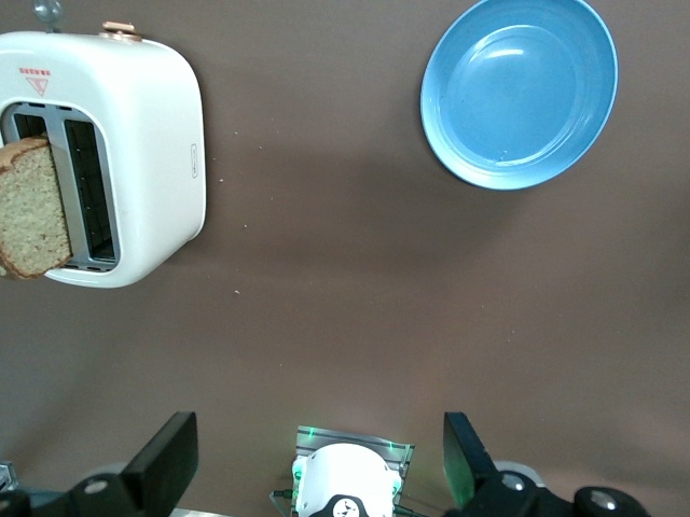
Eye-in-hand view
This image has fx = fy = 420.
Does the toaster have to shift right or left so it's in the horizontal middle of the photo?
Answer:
right
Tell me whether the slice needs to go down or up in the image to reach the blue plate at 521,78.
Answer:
up
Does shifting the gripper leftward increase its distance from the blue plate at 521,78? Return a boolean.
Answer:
true
